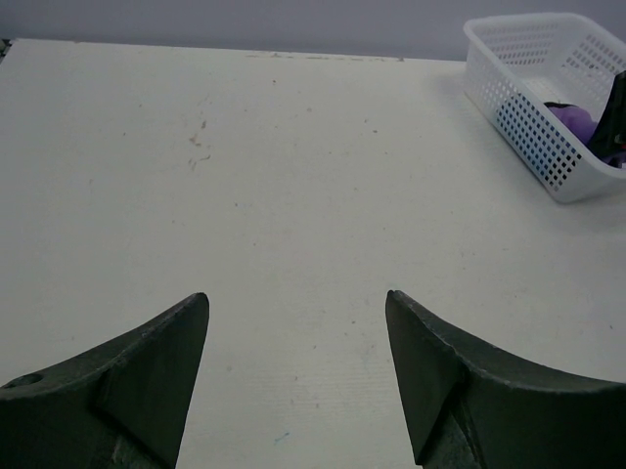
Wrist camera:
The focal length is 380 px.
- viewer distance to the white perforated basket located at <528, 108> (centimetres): 52
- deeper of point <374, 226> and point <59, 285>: point <374, 226>
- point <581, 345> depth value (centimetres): 42
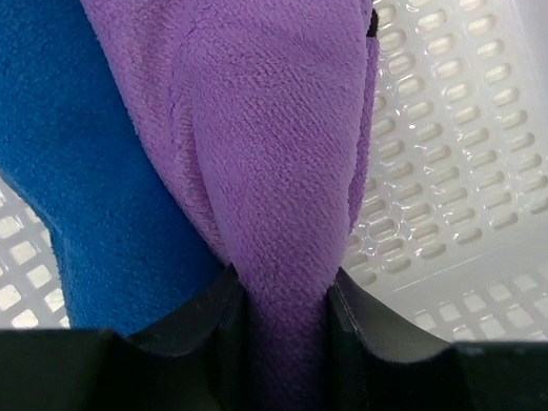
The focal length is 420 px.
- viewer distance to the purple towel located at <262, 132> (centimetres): 11
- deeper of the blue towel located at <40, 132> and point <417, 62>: point <417, 62>
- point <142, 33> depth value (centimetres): 11
